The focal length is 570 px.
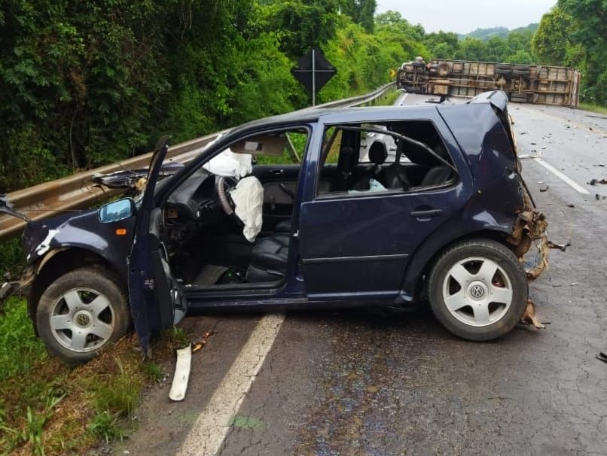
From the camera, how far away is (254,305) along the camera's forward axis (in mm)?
4277

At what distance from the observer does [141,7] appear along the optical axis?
877cm

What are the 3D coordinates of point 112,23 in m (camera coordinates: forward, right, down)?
(8.23, -2.73, -2.93)

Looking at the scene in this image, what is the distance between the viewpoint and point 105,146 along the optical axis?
9.05 m

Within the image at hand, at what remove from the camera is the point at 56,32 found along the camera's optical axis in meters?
7.37

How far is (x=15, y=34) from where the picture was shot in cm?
688

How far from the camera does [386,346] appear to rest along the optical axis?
3.99 m

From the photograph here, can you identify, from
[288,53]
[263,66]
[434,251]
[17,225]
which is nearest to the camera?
[434,251]

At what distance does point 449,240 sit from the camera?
3973 millimetres

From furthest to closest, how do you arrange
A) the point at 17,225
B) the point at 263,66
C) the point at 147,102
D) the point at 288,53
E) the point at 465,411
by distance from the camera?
the point at 288,53
the point at 263,66
the point at 147,102
the point at 17,225
the point at 465,411

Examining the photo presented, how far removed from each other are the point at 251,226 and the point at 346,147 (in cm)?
117

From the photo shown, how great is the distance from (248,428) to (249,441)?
0.38 ft

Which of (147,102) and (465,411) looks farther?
(147,102)

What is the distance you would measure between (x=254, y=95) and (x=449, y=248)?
11.4m

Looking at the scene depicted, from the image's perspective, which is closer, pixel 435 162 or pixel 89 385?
pixel 89 385

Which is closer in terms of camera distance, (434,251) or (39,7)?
(434,251)

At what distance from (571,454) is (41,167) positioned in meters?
7.14

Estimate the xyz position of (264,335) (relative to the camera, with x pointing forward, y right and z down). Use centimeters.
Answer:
(418, -28, 79)

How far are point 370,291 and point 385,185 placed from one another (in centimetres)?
88

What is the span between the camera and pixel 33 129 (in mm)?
7668

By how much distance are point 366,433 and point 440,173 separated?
1973 mm

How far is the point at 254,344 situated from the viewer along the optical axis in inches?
160

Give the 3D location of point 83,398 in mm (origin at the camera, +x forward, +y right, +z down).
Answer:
(3363, -1286, 999)
